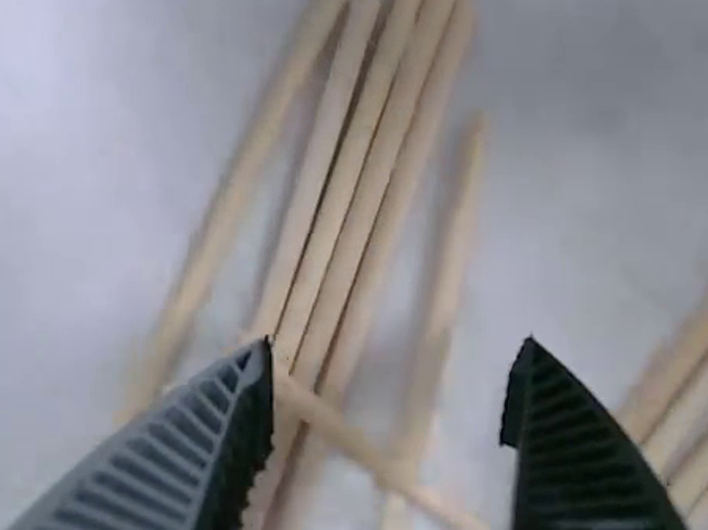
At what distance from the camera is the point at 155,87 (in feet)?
0.486

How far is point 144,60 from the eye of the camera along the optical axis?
147mm

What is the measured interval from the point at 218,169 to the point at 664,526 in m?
0.105

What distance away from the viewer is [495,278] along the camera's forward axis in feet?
0.495

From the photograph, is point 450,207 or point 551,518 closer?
point 551,518

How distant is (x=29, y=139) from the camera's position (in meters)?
0.153

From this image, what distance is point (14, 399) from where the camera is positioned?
169 millimetres

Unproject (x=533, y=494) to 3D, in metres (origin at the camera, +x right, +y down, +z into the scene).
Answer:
(0.023, 0.029, 0.093)

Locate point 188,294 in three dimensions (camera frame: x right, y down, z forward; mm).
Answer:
(-37, 7, 158)

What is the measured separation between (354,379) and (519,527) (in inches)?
2.88

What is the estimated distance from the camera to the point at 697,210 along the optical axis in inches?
5.69

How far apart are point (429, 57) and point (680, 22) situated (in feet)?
0.153

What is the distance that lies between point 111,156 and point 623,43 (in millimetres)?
107

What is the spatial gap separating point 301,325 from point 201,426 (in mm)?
55

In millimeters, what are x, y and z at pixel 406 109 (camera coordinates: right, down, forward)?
(10, -31, 143)

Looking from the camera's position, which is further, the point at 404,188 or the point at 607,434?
the point at 404,188

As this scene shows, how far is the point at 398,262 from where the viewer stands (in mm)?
152

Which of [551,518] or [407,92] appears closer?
[551,518]

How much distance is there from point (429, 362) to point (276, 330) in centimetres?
3.4

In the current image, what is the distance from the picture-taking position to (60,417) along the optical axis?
16.9 centimetres

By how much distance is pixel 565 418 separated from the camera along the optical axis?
0.104 meters
